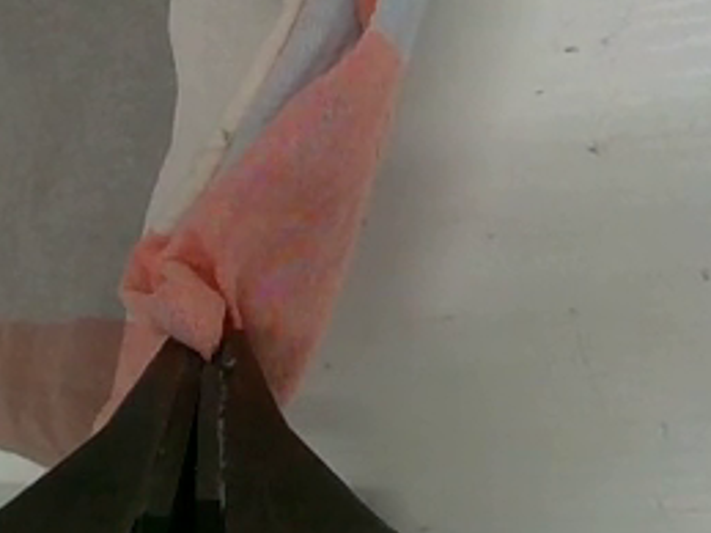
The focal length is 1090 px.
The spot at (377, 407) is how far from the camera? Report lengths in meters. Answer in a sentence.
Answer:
The spot at (377, 407) lies at roughly 0.210m from the camera.
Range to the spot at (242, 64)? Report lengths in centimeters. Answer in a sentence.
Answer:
In this image, the depth of the spot at (242, 64) is roughly 19.5cm.
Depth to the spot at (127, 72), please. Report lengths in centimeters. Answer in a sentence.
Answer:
The distance between the lens and the spot at (127, 72) is 21.4cm.
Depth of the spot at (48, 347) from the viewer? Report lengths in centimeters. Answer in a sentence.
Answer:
The camera is separated from the spot at (48, 347) by 23.7cm.
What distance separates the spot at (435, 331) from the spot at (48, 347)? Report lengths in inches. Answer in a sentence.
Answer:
The spot at (435, 331) and the spot at (48, 347) sit about 3.5in from each other.
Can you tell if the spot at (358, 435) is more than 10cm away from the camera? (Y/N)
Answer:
Y
